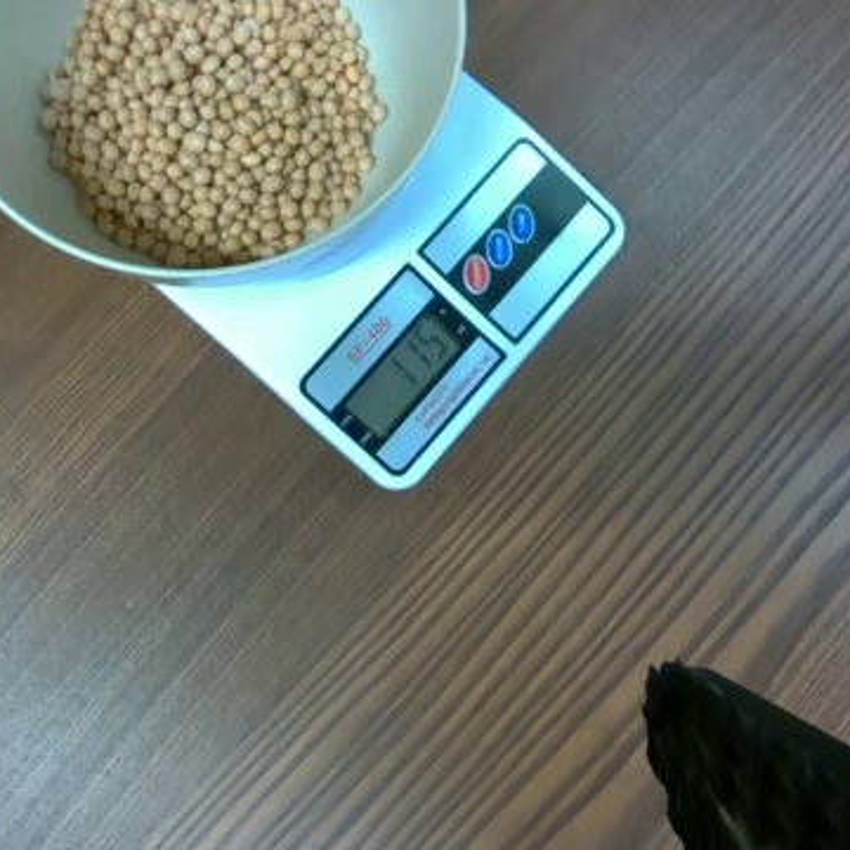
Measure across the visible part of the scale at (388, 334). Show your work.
Actual size ≈ 15.0 cm
Opposite edges: (280, 395), (522, 124)
Size in pixels = √((522 - 280)² + (395 - 124)²) = 363 px
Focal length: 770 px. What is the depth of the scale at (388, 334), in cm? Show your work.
Distance = focal length · actual size / size in pixels = 770 · 15.0 / 363 = 31.8 cm
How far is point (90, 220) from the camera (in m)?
0.282
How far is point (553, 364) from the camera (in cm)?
32.4
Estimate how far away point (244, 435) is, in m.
0.321
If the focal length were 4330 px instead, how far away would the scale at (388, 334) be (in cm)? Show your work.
Distance = focal length · actual size / size in pixels = 4330 · 15.0 / 363 = 178.9 cm
